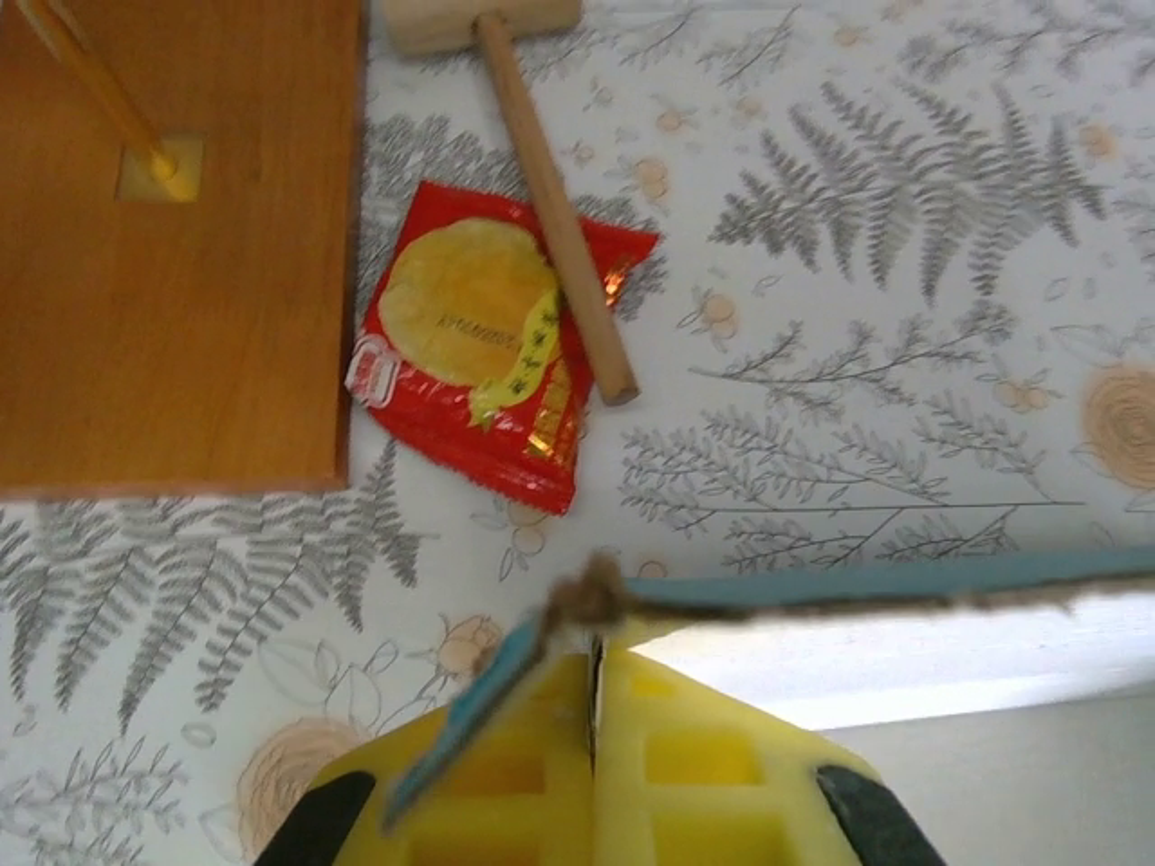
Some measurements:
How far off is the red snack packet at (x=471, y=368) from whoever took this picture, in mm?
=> 206mm
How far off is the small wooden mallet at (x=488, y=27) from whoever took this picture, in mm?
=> 251mm
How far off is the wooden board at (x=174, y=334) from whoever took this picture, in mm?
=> 208mm
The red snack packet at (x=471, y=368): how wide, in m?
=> 0.072m
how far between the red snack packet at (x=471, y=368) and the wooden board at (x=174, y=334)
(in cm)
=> 9.0cm
